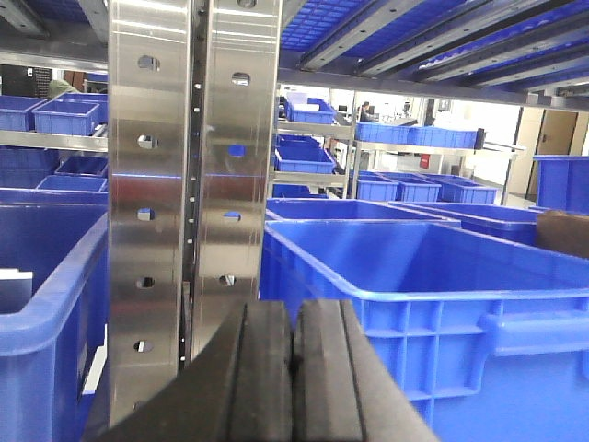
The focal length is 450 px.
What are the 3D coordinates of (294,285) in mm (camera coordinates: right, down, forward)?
(17, 92, 493)

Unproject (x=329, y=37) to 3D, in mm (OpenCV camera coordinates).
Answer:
(105, -336, 953)

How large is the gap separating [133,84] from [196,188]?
0.080 meters

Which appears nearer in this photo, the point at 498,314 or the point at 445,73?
the point at 498,314

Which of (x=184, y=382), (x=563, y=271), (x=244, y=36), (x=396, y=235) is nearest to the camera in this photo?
(x=184, y=382)

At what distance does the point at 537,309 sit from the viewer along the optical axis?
36.3 centimetres

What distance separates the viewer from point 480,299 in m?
0.345

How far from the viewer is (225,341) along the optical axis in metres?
0.096

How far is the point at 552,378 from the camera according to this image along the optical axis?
374 millimetres

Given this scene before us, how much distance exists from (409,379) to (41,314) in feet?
0.833

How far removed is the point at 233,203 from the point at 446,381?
21.2 cm

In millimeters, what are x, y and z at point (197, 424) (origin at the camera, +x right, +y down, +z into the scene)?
(-12, 33, 68)

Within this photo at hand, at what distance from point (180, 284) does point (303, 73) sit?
0.904m

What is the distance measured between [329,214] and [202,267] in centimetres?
99.9

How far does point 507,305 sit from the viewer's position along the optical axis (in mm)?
352

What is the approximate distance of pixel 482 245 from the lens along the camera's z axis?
65.0cm

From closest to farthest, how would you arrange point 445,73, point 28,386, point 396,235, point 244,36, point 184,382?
point 184,382
point 28,386
point 244,36
point 396,235
point 445,73

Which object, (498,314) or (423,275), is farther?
(423,275)

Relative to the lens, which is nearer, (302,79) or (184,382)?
(184,382)

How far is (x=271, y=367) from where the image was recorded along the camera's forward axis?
88 mm

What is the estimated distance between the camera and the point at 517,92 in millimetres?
1325

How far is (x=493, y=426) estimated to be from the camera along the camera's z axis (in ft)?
1.208

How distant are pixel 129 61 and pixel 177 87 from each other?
31mm
